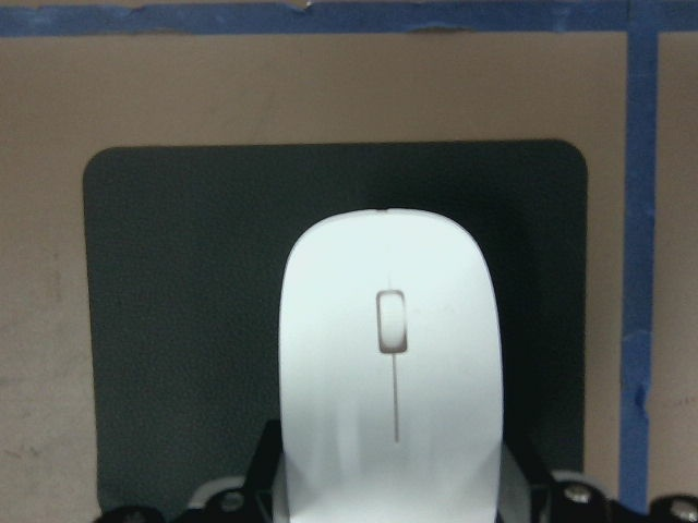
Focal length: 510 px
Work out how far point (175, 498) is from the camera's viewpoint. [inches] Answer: 6.8 inches
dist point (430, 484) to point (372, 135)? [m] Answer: 0.106 meters
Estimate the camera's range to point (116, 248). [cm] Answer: 16.7 centimeters
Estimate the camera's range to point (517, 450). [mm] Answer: 132 millimeters
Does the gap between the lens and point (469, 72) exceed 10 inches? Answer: No
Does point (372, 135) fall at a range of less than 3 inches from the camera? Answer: No
